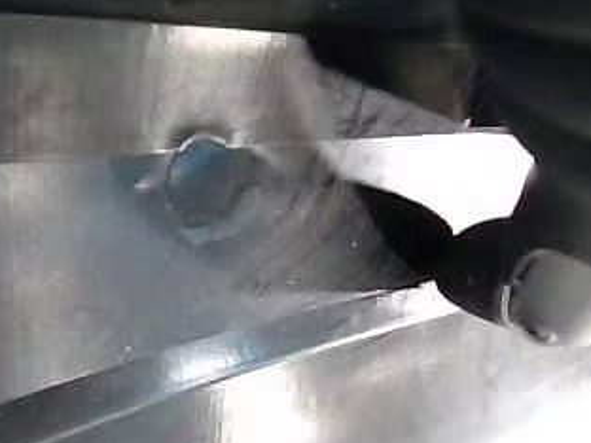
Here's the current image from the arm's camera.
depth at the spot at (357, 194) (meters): 0.095
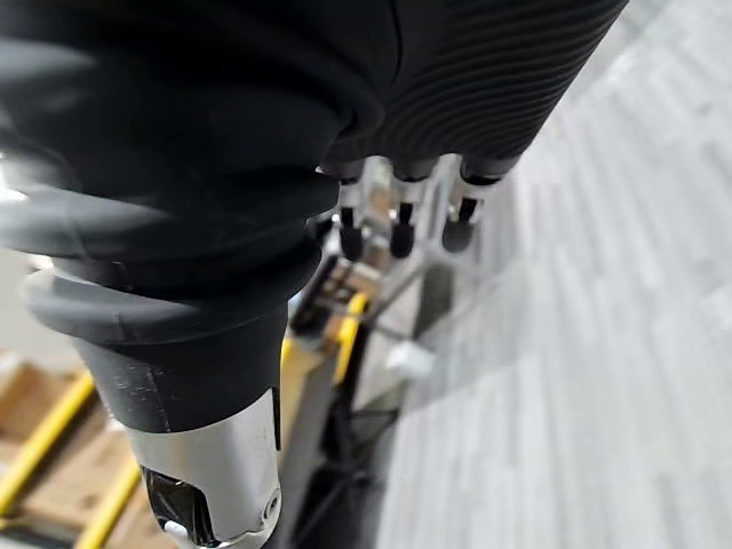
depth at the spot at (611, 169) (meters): 1.044
